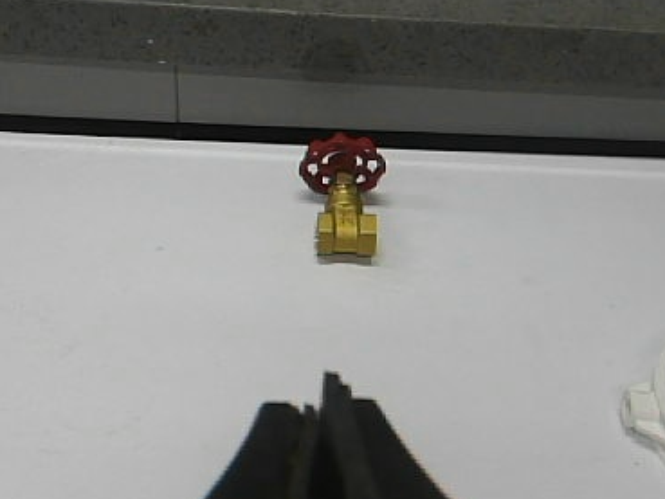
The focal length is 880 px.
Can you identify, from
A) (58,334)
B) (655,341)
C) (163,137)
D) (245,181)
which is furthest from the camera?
(163,137)

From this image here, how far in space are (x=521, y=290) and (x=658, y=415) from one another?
110 mm

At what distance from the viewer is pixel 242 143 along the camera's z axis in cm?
59.7

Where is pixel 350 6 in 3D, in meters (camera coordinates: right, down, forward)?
(0.011, -0.150, 0.548)

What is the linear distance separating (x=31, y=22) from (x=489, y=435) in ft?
1.183

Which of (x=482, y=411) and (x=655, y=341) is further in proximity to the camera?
(x=655, y=341)

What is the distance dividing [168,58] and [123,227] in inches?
4.53

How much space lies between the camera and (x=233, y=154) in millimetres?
587

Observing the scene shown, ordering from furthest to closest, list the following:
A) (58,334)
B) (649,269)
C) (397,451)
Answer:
(649,269)
(58,334)
(397,451)

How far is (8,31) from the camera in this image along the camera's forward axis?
54.0 cm

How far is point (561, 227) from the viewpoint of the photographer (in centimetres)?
54.8

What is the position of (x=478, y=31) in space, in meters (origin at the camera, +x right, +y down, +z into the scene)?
(0.089, -0.133, 0.545)

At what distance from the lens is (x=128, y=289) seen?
0.477 meters

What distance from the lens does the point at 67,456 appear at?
15.29 inches

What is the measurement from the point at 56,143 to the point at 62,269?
0.129m

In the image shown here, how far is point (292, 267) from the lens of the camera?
1.648 ft

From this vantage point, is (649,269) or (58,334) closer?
(58,334)

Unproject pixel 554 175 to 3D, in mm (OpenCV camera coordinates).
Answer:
(147, -49, 592)

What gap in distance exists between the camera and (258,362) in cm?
44.2

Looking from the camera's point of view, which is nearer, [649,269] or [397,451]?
[397,451]

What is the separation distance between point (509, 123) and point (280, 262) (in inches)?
7.95

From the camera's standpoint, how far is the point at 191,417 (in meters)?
0.411

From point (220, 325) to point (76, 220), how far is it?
4.84 inches
